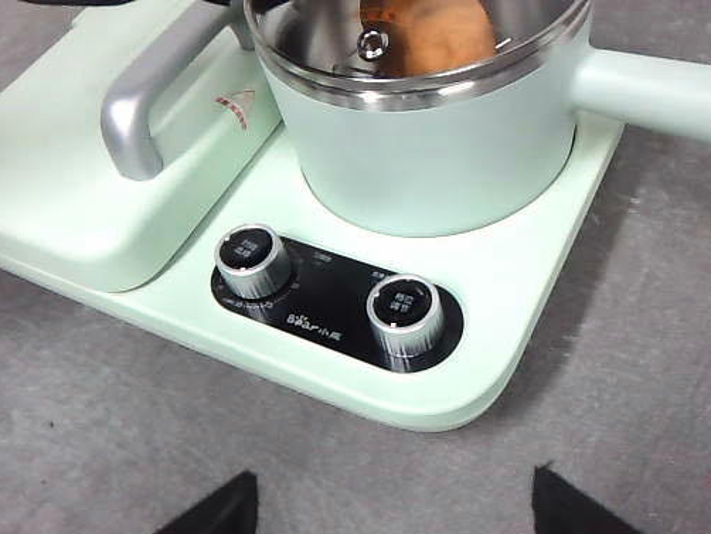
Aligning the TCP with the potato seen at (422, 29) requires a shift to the right.
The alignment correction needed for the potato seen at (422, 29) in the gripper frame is 1.4 centimeters right and 9.7 centimeters up.
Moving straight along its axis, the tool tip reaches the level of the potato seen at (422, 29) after 21.0 centimeters.
